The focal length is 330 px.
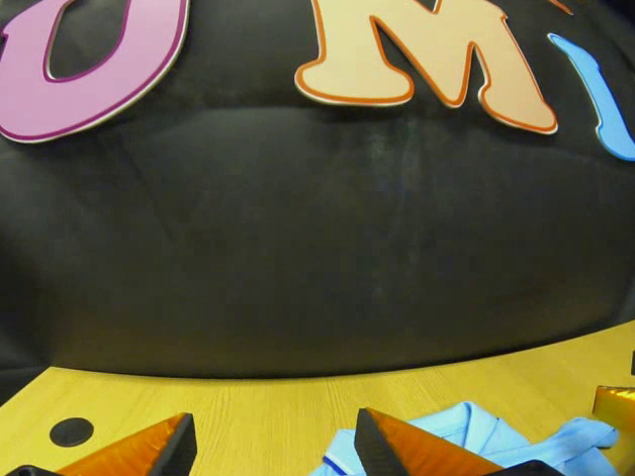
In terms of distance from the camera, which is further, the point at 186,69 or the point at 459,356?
the point at 459,356

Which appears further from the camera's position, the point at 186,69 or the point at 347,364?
the point at 347,364

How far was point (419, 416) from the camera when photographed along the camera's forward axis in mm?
257

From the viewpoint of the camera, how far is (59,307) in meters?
0.275

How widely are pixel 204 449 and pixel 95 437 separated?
114 millimetres

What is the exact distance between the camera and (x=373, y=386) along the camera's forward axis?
311mm

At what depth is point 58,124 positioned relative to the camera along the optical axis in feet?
0.784

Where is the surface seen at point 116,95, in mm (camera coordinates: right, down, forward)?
(-186, -171, 247)

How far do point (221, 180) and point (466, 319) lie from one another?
0.311 m

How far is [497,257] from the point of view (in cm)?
32.8

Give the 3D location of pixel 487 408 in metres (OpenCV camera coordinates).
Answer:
(0.184, 0.185, 0.254)

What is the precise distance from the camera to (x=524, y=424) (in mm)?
218

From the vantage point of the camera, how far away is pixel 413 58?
0.925 ft

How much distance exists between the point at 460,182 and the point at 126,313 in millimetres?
381

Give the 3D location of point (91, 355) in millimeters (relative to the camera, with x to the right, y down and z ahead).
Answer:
(-269, 150, 292)

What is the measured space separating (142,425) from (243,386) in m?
0.121

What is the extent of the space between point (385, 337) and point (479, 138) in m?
0.265

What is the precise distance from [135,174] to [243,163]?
103mm

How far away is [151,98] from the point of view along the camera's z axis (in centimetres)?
25.7

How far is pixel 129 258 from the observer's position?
10.98 inches
